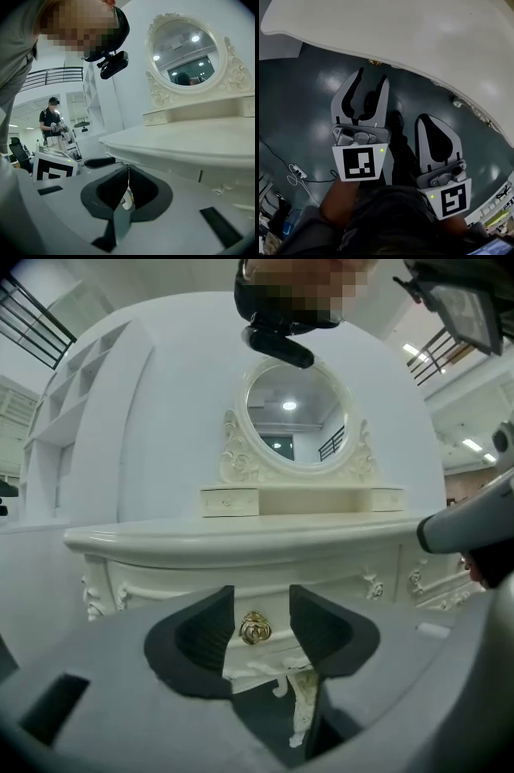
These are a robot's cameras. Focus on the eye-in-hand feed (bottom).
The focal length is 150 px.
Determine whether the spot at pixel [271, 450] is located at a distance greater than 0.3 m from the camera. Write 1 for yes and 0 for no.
1
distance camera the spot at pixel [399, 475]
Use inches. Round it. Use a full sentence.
In camera coordinates, the spot at pixel [399, 475] has a depth of 22 in.
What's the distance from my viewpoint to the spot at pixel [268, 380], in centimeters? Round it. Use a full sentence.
From the lens, the spot at pixel [268, 380] is about 57 cm away.
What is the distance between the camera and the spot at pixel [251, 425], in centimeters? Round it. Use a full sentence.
The distance from the camera to the spot at pixel [251, 425] is 54 cm.
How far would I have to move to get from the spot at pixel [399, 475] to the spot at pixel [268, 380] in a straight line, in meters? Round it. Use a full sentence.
The direct distance between the spot at pixel [399, 475] and the spot at pixel [268, 380] works out to 0.78 m.
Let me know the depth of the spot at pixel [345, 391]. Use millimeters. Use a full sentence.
Looking through the camera, the spot at pixel [345, 391] is about 550 mm away.
